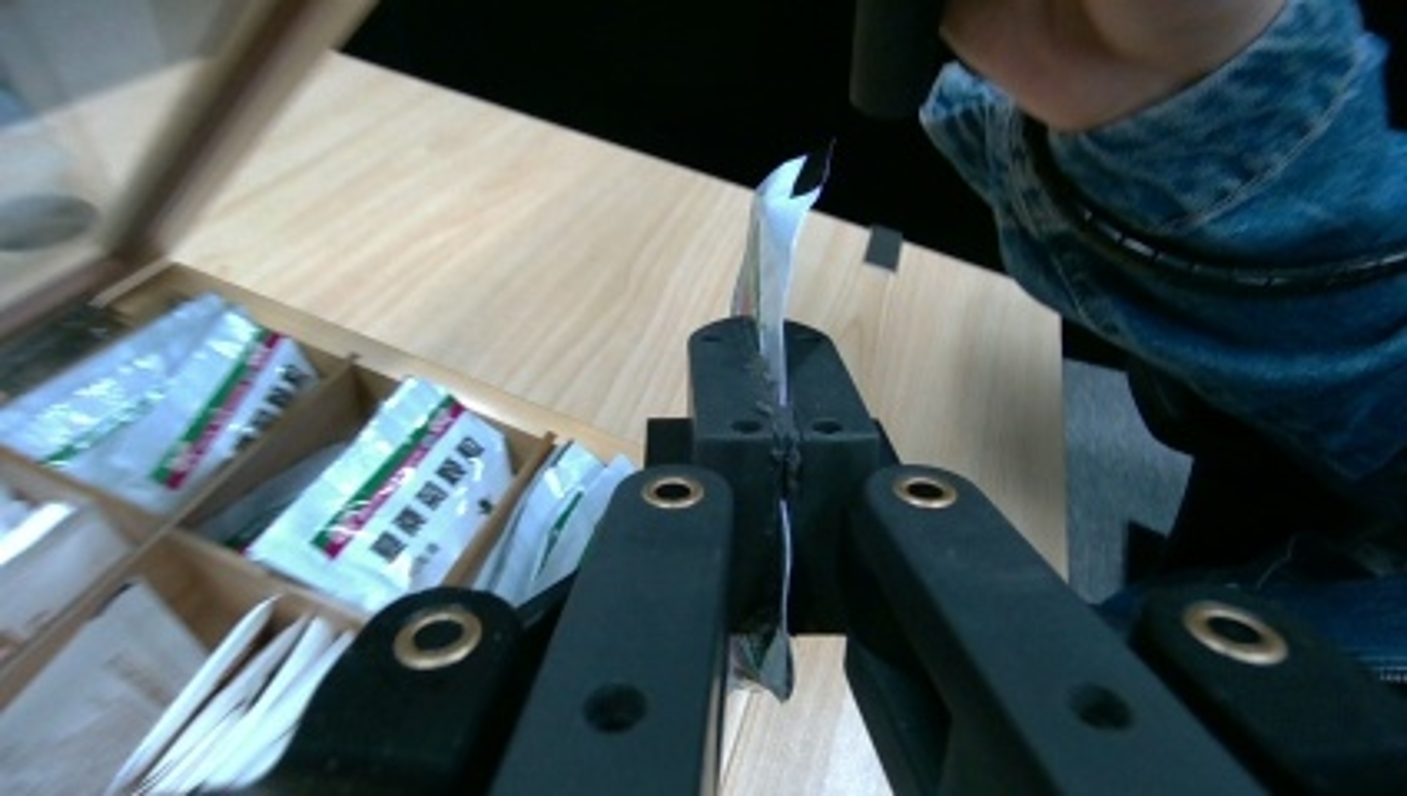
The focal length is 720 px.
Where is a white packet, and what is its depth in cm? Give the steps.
Pixel: (373, 532)
Edges: (320, 589), (479, 420)
Size in the image = √((479 - 320)² + (589 - 420)²) = 232 px
True size ≈ 6.3 cm
Depth = focal length · true size / size in the image = 720 · 6.3 / 232 = 19.6 cm
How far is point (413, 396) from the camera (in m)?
0.213
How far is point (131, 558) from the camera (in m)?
0.171
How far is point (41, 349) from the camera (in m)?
0.208
